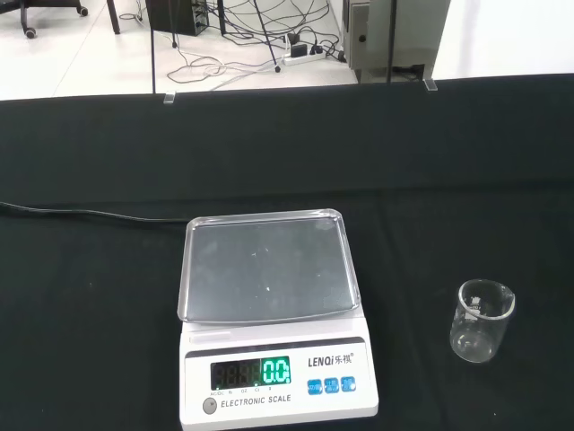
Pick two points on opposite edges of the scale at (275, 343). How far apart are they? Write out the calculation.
Physical span ≈ 18.3 cm
Edge pixels: (182, 326), (362, 311)
Apparent span = √((362 − 182)² + (326 − 311)²) = 181 px
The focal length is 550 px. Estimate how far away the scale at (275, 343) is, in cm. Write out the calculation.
Depth = focal length × physical span / apparent span = 550 × 18.3 / 181 = 55.6 cm
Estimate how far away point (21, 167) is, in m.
0.86
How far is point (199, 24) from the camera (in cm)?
285.5
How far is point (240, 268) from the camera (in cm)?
59.6
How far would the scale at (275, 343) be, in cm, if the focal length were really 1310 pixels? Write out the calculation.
Depth = focal length × physical span / apparent span = 1310 × 18.3 / 181 = 132.4 cm
